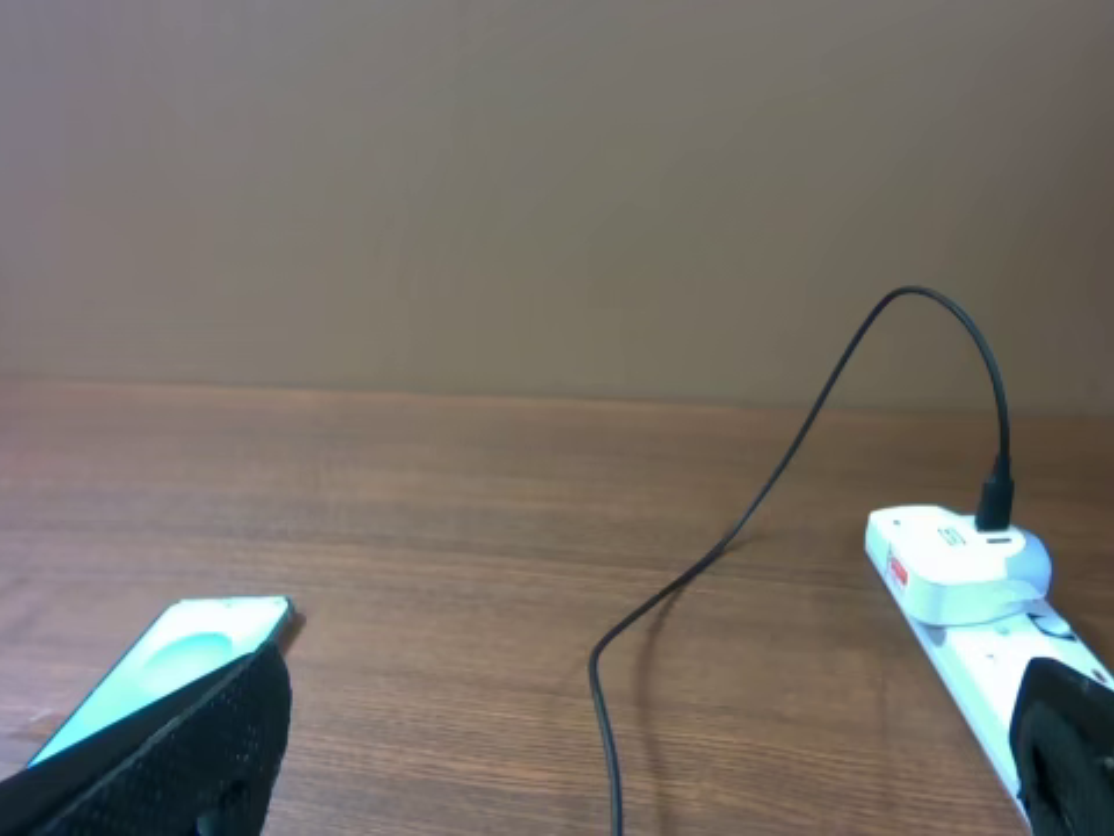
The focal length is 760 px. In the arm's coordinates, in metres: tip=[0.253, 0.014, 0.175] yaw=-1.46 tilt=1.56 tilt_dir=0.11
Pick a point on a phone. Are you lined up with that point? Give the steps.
Phone: at (207, 630)
Spot straight below the gripper: below the picture
Gap right in the picture: about -0.222 m
Gap up in the picture: about 0.214 m
Picture right, in the arm's axes = (cos(yaw), sin(yaw)) = (cos(-1.46), sin(-1.46)) = (0.111, -0.994)
Picture up, in the arm's axes = (-sin(yaw), cos(yaw)) = (0.994, 0.111)
Move = gap right * picture right + gap up * picture up = -0.222 * (0.111, -0.994) + 0.214 * (0.994, 0.111) = (0.188, 0.244) m
Goal = tip + move = (0.253, 0.014) + (0.188, 0.244) = (0.441, 0.258) m
Distance to move = sqrt(0.188^2 + 0.244^2) = 0.308 m
Lined up (within 0.02 m)? 0.308 >= 0.02, so no
